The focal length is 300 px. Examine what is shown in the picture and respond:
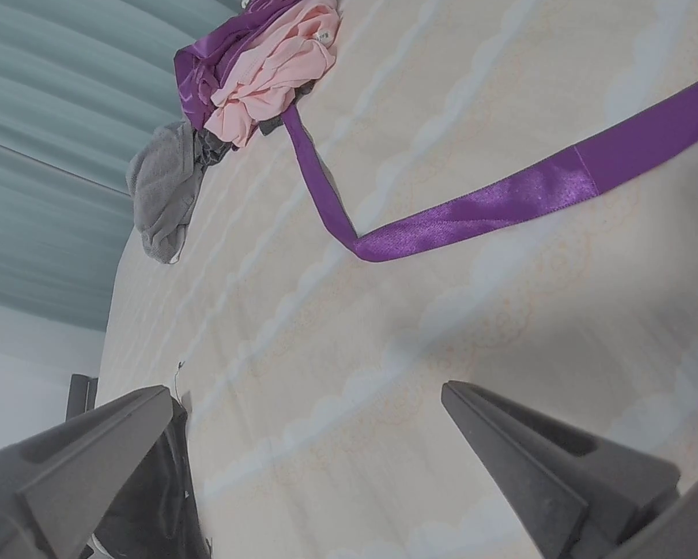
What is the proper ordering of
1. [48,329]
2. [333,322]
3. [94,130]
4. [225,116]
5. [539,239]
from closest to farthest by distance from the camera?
[539,239]
[333,322]
[225,116]
[94,130]
[48,329]

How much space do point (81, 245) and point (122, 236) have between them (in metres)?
0.33

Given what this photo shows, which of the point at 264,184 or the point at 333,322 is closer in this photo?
the point at 333,322

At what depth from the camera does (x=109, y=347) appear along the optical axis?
863 millimetres

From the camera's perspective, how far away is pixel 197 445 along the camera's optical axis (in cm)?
24.8

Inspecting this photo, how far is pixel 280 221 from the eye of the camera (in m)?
0.24

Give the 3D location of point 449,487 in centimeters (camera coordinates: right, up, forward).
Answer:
(4.1, -8.0, 10.4)

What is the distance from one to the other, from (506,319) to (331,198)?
0.428 ft

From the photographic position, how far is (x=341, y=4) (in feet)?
0.85

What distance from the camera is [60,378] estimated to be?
177.9cm

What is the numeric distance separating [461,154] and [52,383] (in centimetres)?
312.1

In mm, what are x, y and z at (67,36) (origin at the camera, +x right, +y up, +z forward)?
(-1246, 1082, 696)

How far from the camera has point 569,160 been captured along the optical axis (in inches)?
3.72

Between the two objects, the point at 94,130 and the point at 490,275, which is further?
the point at 94,130

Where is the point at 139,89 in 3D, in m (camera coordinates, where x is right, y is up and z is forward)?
(-1.010, 0.923, 1.054)

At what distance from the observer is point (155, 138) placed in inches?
16.22

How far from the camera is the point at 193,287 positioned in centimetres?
34.9

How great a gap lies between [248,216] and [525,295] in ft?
0.83

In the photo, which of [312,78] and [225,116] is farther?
[225,116]

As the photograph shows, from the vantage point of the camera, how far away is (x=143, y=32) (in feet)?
2.86

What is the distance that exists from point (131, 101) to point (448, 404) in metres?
1.74

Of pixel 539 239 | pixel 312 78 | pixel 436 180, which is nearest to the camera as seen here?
pixel 539 239

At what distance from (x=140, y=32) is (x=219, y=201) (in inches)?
53.41
